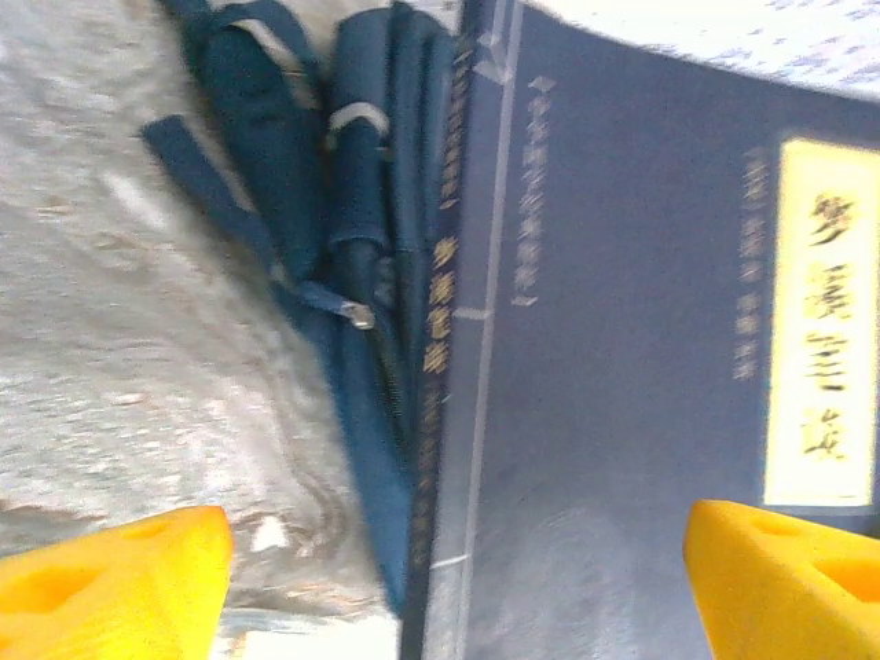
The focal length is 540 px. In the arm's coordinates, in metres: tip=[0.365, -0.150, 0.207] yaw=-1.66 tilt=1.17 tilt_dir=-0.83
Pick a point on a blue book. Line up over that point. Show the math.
Blue book: pixel (655, 275)
Spot straight below the gripper: (8, 513)
Gap right in the picture ≈ 0.040 m
Gap up in the picture ≈ 0.055 m
Picture right, in the arm's axes = (cos(yaw), sin(yaw)) = (cos(-1.66), sin(-1.66)) = (-0.089, -0.996)
Picture up, in the arm's axes = (-sin(yaw), cos(yaw)) = (0.996, -0.089)
Move = gap right × picture right + gap up × picture up = 0.040 × (-0.089, -0.996) + 0.055 × (0.996, -0.089) = (0.051, -0.045) m
Target = tip + move = (0.365, -0.150) + (0.051, -0.045) = (0.416, -0.195) m
Distance to move = √(0.051² + (-0.045)²) = 0.068 m
Lined up before moving (within 0.02 m)? 0.068 ≥ 0.02, so no
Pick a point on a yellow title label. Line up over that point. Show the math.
Yellow title label: pixel (822, 351)
Spot straight below the gripper: (8, 513)
Gap right in the picture ≈ 0.077 m
Gap up in the picture ≈ 0.040 m
Picture right, in the arm's axes = (cos(yaw), sin(yaw)) = (cos(-1.66), sin(-1.66)) = (-0.089, -0.996)
Picture up, in the arm's axes = (-sin(yaw), cos(yaw)) = (0.996, -0.089)
Move = gap right × picture right + gap up × picture up = 0.077 × (-0.089, -0.996) + 0.040 × (0.996, -0.089) = (0.033, -0.080) m
Target = tip + move = (0.365, -0.150) + (0.033, -0.080) = (0.398, -0.230) m
Distance to move = √(0.033² + (-0.080)²) = 0.087 m
Lined up before moving (within 0.02 m)? 0.087 ≥ 0.02, so no
